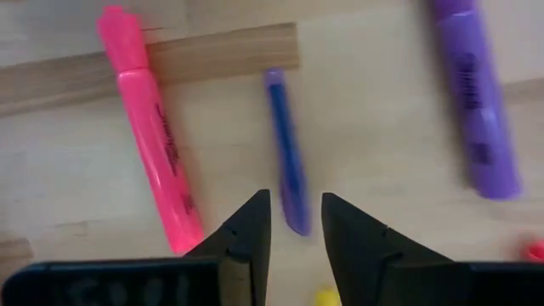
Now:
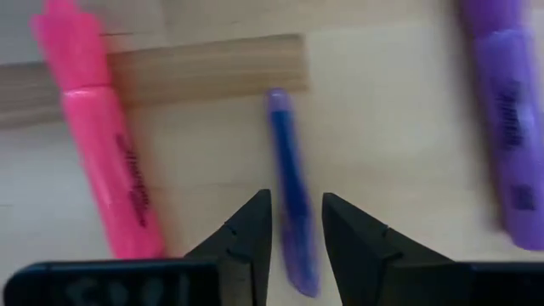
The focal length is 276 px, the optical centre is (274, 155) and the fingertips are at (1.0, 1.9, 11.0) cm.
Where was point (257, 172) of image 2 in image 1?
[261, 134]
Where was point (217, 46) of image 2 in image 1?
[227, 35]
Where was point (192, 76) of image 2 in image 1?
[209, 59]
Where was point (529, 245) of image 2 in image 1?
[487, 193]
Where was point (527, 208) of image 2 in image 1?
[487, 163]
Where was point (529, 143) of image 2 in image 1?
[486, 107]
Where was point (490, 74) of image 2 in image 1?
[451, 50]
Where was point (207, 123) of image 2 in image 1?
[221, 96]
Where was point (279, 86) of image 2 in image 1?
[276, 65]
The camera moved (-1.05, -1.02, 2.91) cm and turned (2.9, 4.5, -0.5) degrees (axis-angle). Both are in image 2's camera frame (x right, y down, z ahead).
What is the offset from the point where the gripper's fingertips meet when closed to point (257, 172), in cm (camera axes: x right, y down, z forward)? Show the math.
Match in image 1: (261, 134)
Lens distortion: small
With the camera's turn undone = (261, 134) rotated by (-2.9, -4.5, 0.5) degrees = (239, 148)
Parallax in y = 148 - 172 = -24 px
Pixels from centre = 148 - 155 = -7 px
Depth = (focal length * move down - pixels from centre * move ahead) / parallax = (276 * (-1.02) - (-7) * 2.91) / (-24) = (-281.52 - (-20.37)) / (-24) = -261.15 / (-24) = 10.9 cm
Right of the camera = (x - centre x) * depth / focal length = (257 - 274) * 10.9 / 276 = -0.7 cm
Down from the camera = (y - centre y) * depth / focal length = (172 - 155) * 10.9 / 276 = 0.7 cm
Offset = (right, down, depth) - fingertips = (-0.7, 0.7, 10.9) - (1.0, 1.9, 11.0) = (-1.7, -1.2, -0.1) cm
Between the fingers? maybe
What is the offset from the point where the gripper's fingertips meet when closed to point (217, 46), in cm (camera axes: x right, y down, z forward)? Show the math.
Match in image 1: (227, 35)
Lens distortion: small
With the camera's turn undone = (227, 35) rotated by (-2.9, -4.5, 0.5) degrees = (207, 49)
Parallax in x = 207 - 217 = -10 px
Pixels from centre = 207 - 274 = -67 px
Depth = (focal length * move right - pixels from centre * move ahead) / parallax = (276 * (-1.05) - (-67) * 2.91) / (-10) = (-289.8 - (-194.97)) / (-10) = -94.83 / (-10) = 9.5 cm
Right of the camera = (x - centre x) * depth / focal length = (217 - 274) * 9.5 / 276 = -2.0 cm
Down from the camera = (y - centre y) * depth / focal length = (46 - 155) * 9.5 / 276 = -3.8 cm
Offset = (right, down, depth) - fingertips = (-2.0, -3.8, 9.5) - (1.0, 1.9, 11.0) = (-3.0, -5.7, -1.5) cm
Between the fingers? no
